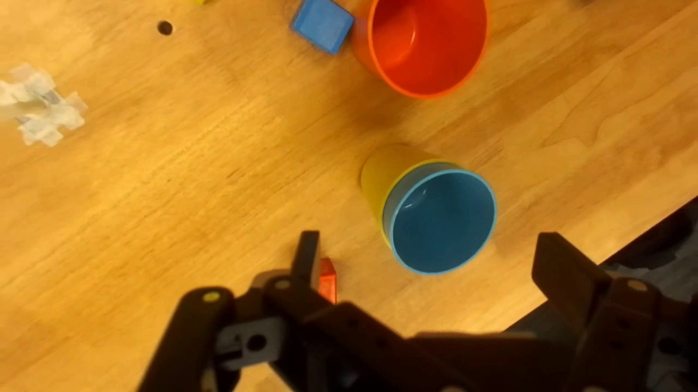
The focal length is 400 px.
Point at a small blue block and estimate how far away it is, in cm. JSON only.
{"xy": [323, 20], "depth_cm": 26.7}
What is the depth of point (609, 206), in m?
0.439
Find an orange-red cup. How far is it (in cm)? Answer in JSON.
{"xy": [417, 37], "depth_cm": 31.2}
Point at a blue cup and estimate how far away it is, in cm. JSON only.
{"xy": [439, 211], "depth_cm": 32.4}
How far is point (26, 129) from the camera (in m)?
0.272
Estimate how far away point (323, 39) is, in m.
0.272
